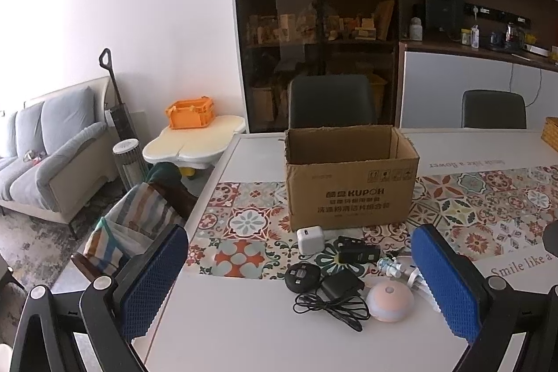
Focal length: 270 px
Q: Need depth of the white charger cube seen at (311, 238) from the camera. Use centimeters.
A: About 44.4 centimeters
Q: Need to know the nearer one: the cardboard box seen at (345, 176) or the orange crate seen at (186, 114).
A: The cardboard box
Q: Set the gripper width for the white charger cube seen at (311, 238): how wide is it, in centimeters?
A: About 4.6 centimeters
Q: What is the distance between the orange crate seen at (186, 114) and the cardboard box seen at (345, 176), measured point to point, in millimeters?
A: About 1480 millimeters
